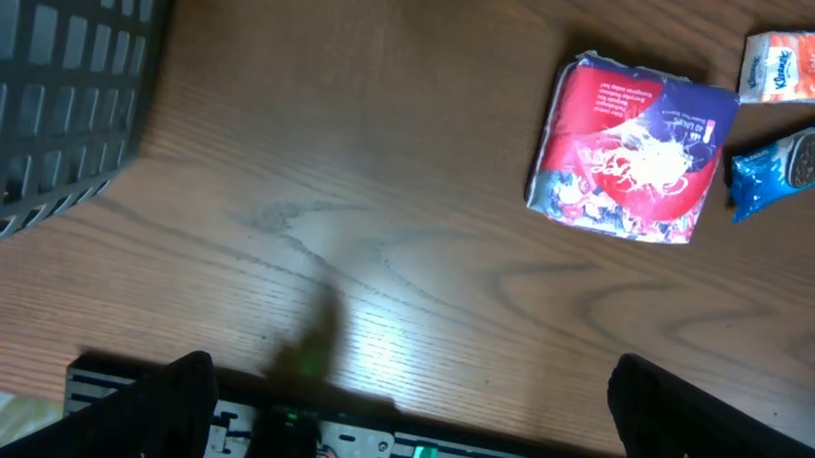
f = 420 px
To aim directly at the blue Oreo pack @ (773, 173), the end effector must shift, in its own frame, down.
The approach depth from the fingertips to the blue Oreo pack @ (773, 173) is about 26.4 centimeters.
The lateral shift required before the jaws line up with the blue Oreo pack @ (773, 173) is 31.0 centimeters right.
